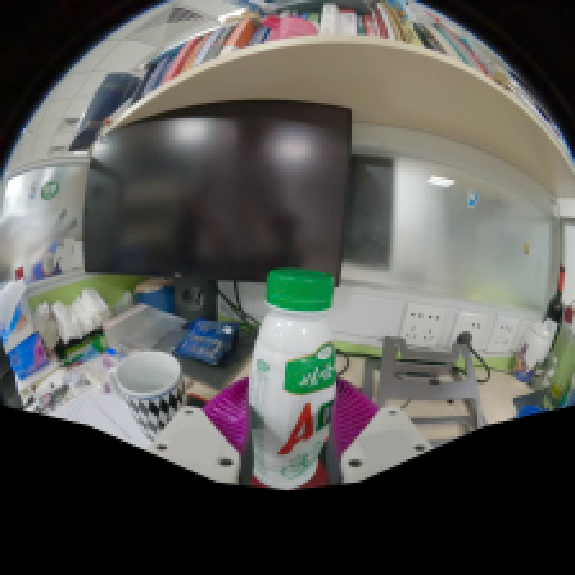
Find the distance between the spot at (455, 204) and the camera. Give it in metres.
0.316 metres, roughly.

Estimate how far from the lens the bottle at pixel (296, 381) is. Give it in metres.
Around 0.096 metres.

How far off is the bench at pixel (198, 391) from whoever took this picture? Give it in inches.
It's about 12.1 inches away.

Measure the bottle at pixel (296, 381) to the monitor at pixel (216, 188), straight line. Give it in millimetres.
approx 330 millimetres

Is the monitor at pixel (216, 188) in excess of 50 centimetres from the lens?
No

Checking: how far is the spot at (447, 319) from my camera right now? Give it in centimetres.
Estimated at 35.3 centimetres.

